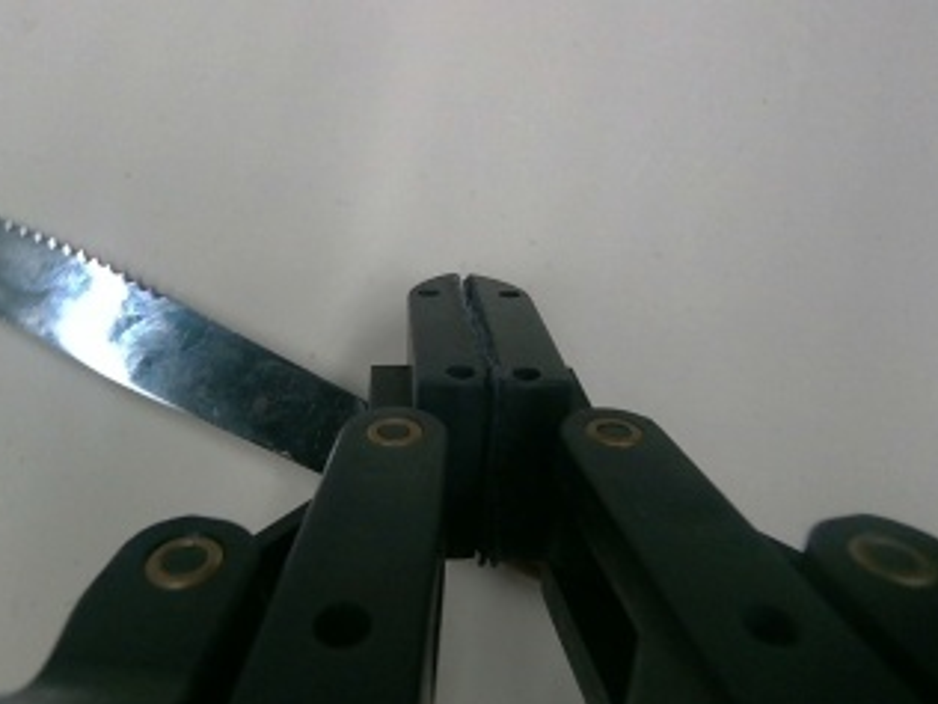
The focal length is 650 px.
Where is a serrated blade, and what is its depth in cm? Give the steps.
Position in the image: (87, 313)
Edges: (58, 349), (101, 264)
Apparent size = √((101 − 58)² + (349 − 264)²) = 95 px
Actual size ≈ 1.5 cm
Distance = focal length × actual size ÷ apparent size = 650 × 1.5 ÷ 95 = 10.3 cm
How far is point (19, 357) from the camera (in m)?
0.103
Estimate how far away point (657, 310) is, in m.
0.116
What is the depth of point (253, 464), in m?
0.107
